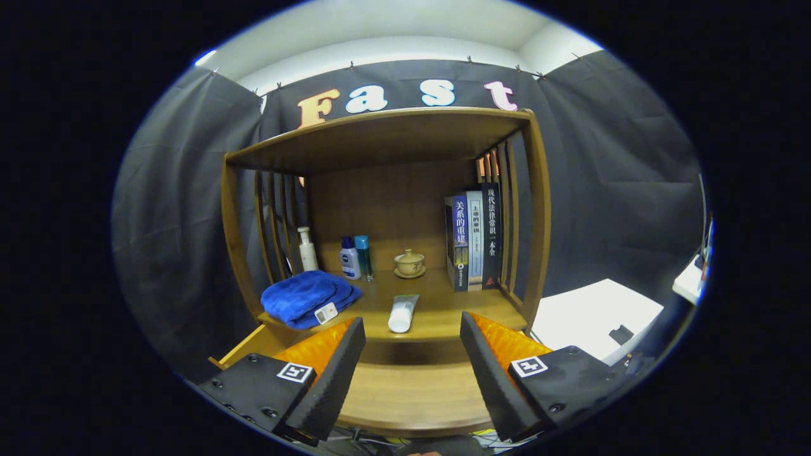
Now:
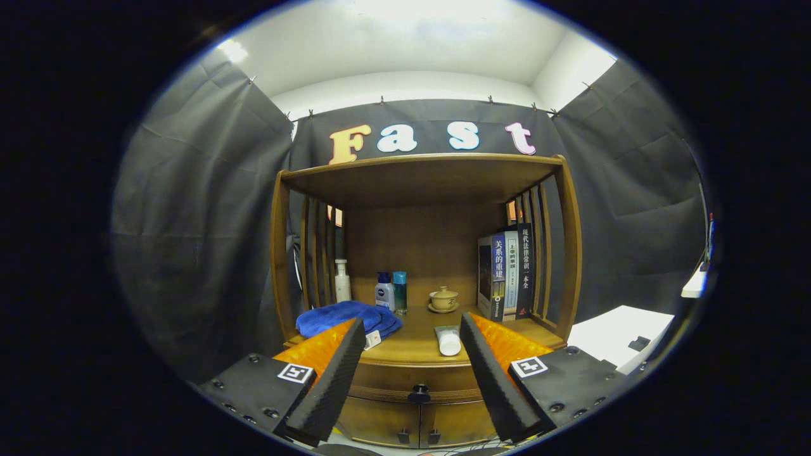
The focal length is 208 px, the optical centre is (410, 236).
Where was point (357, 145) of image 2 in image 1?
[325, 110]
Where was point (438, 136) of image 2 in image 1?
[410, 94]
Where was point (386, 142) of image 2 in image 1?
[355, 104]
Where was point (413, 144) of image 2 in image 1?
[383, 103]
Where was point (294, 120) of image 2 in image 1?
[262, 95]
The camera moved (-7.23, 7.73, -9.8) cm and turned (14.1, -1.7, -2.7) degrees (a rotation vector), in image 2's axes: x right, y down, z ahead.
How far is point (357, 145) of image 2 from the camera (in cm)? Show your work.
Match in image 1: (325, 110)
Lens distortion: too large to triangulate
Depth by eye: about 107.5 cm
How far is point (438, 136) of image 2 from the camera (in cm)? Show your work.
Match in image 1: (410, 94)
Lens distortion: too large to triangulate
Depth by eye: about 97.4 cm
